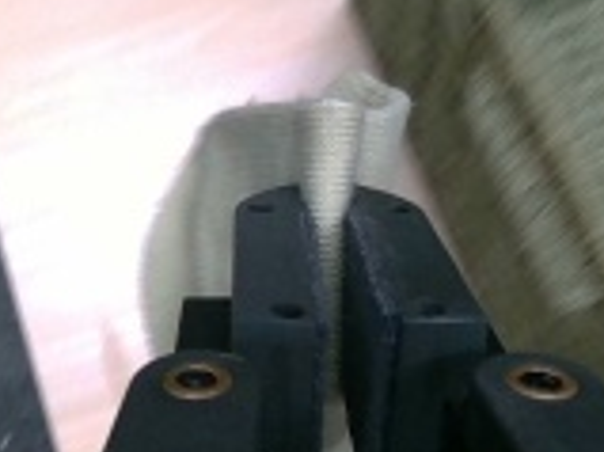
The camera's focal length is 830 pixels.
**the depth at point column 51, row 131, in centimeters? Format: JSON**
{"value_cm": 34.4}

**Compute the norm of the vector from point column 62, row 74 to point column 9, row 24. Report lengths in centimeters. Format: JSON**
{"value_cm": 3.5}

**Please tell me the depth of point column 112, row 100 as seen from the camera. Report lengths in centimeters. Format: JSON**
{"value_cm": 34.8}

